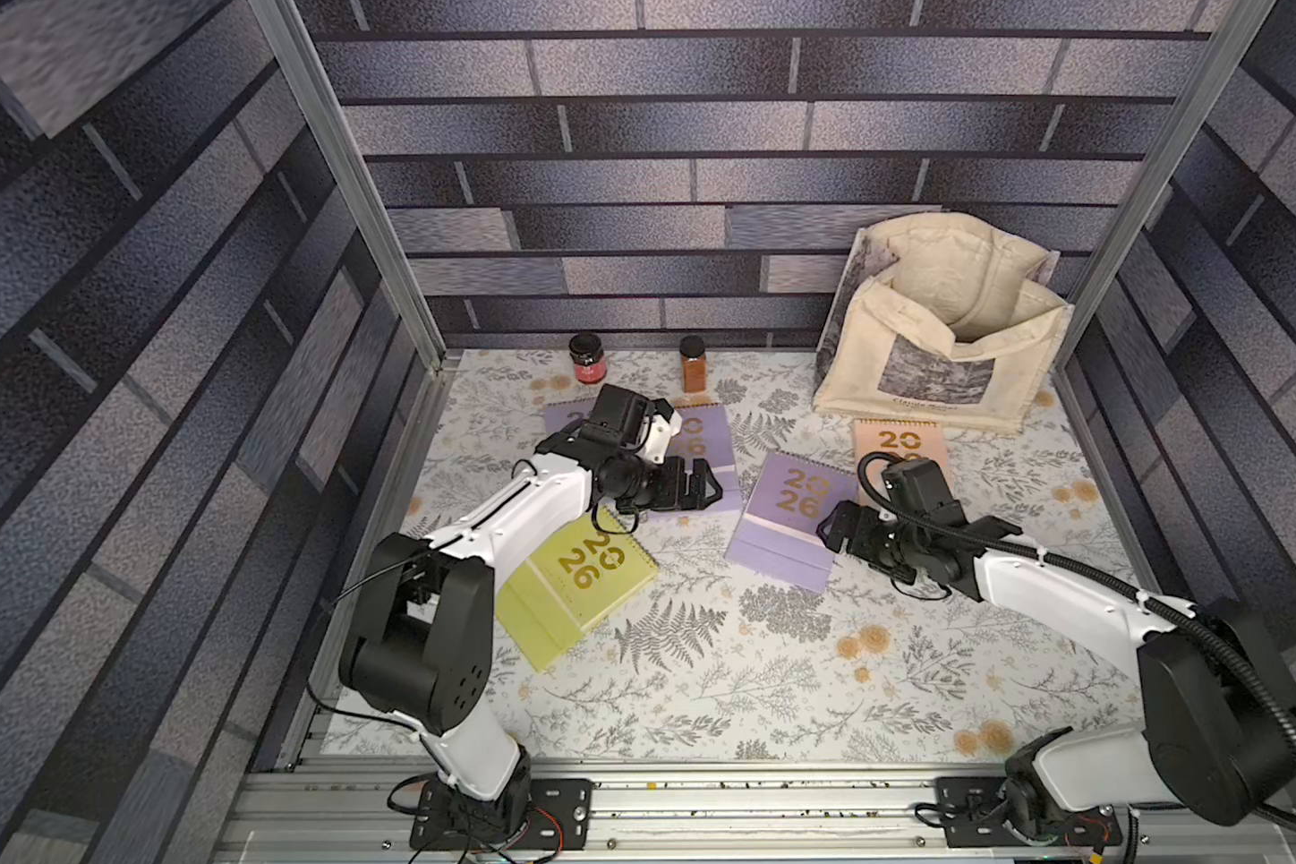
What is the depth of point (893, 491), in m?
0.73
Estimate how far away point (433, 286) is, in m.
1.16
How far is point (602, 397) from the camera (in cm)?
74.1
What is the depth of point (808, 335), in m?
1.26
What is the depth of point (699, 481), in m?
0.81
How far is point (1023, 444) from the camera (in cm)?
110.3
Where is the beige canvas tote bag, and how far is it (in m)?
(957, 319), 1.122 m
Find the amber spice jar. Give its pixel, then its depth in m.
(692, 346), 1.107 m
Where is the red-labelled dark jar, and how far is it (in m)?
(588, 358), 1.130 m
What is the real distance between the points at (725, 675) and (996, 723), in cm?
34.9
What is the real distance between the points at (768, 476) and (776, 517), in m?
0.08
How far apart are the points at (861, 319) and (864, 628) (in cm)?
45.5
